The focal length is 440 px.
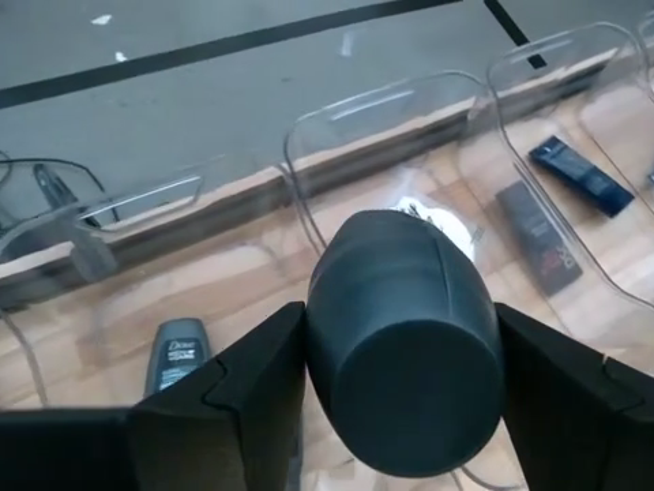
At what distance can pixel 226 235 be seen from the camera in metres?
0.368

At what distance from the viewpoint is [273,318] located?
0.314 ft

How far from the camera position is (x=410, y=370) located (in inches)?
2.84

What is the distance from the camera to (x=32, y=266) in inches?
12.38

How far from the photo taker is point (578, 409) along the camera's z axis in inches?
2.53

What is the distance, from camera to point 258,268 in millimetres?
362

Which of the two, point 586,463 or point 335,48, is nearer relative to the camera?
point 586,463

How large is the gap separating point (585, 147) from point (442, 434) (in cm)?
47.5

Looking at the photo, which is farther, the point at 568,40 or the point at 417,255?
the point at 568,40

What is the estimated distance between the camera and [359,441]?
0.076 m

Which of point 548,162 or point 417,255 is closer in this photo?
point 417,255

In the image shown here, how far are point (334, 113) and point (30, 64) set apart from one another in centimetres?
154.5

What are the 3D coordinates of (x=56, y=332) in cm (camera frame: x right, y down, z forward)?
(-19.2, 6.2, 32.6)

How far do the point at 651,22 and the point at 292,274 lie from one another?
0.413 metres

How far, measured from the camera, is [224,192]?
0.323m

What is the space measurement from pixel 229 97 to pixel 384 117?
1.258 meters

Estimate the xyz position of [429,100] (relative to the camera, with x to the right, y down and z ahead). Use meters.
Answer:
(0.081, -0.114, 0.341)

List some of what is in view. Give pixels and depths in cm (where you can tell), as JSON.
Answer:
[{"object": "dark grey oval case", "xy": [403, 347], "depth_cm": 7.1}, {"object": "white packet", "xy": [454, 229]}]
